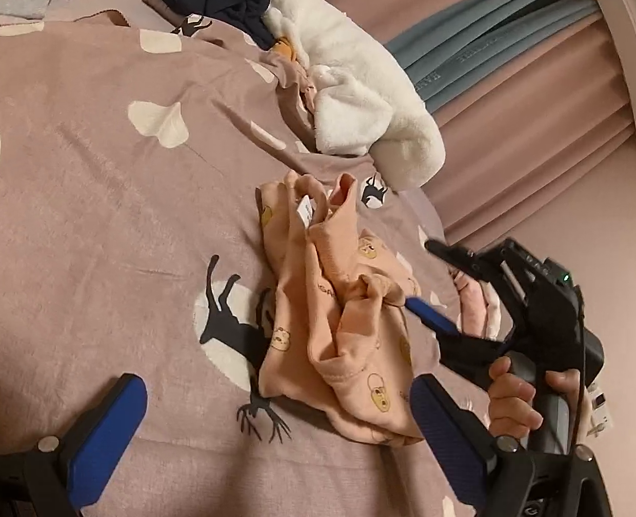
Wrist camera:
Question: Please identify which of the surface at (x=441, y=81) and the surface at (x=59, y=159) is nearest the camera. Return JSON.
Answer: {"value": "surface at (x=59, y=159)"}

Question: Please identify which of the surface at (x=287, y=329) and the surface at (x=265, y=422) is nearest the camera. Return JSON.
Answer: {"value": "surface at (x=265, y=422)"}

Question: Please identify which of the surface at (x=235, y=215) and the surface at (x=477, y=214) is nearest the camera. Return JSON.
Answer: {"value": "surface at (x=235, y=215)"}

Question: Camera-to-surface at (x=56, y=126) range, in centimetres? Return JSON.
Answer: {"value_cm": 12.3}

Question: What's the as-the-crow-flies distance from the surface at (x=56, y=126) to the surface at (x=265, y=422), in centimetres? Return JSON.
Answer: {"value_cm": 20.5}

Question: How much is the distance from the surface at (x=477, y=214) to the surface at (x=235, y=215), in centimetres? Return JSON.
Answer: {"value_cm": 171.7}

